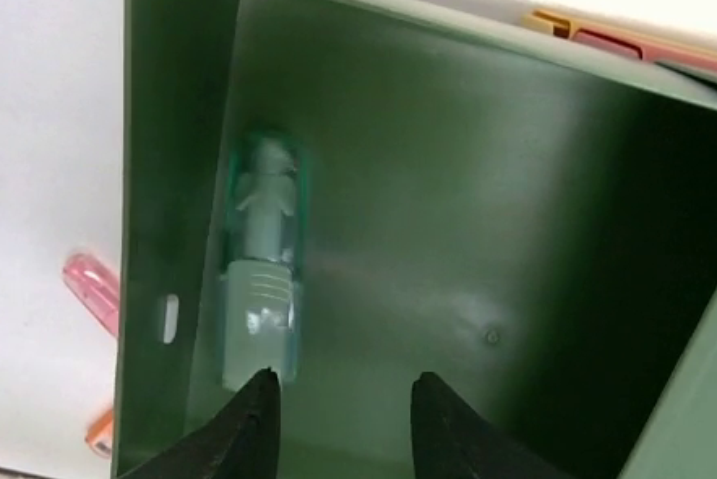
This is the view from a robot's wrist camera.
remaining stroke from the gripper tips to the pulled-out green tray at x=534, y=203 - 2.3 inches.
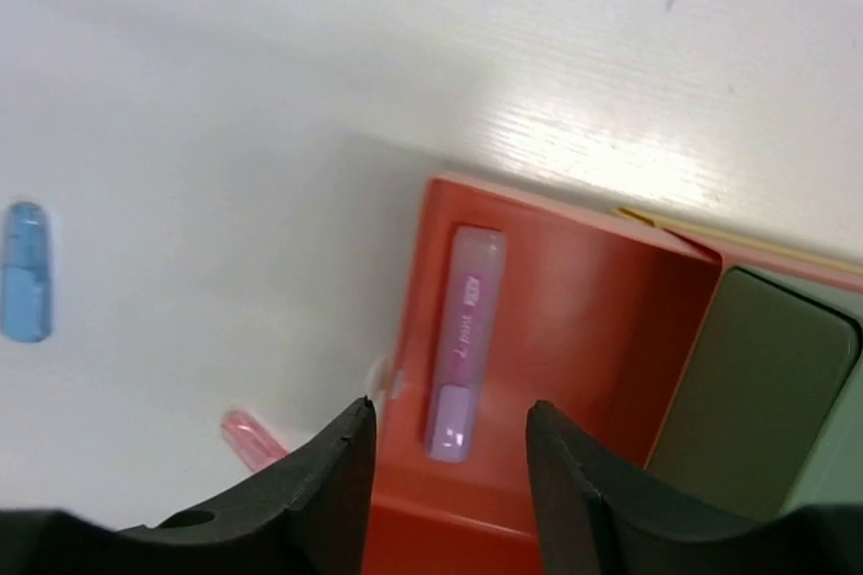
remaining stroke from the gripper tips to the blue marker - 6.0 inches.
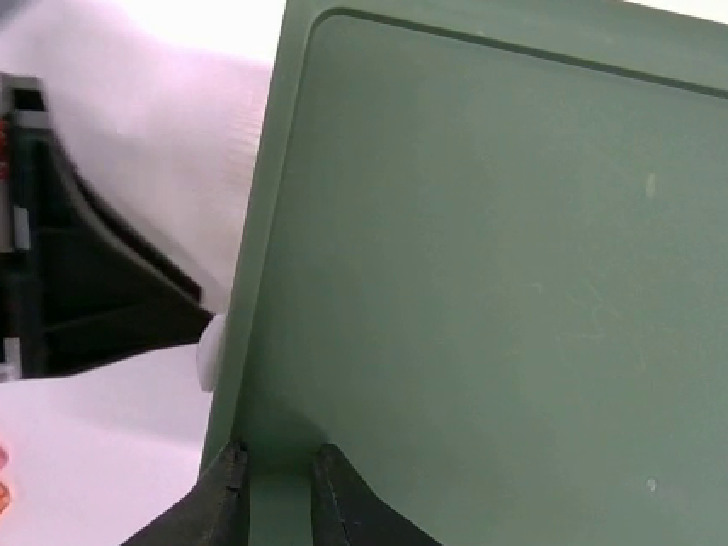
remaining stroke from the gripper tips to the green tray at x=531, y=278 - 0.8 inches.
